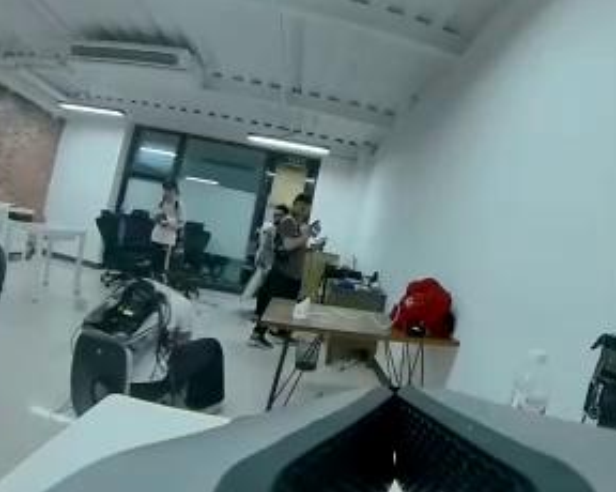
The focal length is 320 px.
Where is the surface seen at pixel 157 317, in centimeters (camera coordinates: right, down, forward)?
(-73.7, 34.4, 156.2)

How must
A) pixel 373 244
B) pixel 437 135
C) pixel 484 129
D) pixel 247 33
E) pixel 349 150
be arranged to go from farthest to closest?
pixel 349 150 > pixel 373 244 > pixel 247 33 > pixel 437 135 > pixel 484 129

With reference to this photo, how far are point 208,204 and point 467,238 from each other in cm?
387.4

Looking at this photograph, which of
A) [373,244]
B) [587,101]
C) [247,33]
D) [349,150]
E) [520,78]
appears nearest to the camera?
[587,101]

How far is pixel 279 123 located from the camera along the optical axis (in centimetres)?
440.5

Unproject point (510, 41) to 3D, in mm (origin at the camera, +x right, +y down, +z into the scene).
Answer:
(1065, -1157, 1365)

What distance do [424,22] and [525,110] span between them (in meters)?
1.337

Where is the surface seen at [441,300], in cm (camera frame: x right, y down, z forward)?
(68.4, 29.3, 156.8)

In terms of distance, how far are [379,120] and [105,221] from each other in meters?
3.890

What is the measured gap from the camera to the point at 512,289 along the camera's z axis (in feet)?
3.741

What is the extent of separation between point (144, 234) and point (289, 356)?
2.952m

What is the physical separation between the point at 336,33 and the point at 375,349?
2.903 meters

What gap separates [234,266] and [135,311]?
3.217 meters

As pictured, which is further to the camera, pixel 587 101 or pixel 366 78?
pixel 366 78

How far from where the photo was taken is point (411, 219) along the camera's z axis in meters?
2.564

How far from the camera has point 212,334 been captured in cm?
331.1

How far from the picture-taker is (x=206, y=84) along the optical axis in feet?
12.155

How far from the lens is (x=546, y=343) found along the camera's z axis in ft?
2.932

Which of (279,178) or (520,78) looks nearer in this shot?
(520,78)

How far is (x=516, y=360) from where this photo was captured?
1036 millimetres

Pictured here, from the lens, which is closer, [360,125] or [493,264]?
[493,264]

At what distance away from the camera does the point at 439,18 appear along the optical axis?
190.8cm

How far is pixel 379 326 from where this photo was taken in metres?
1.682
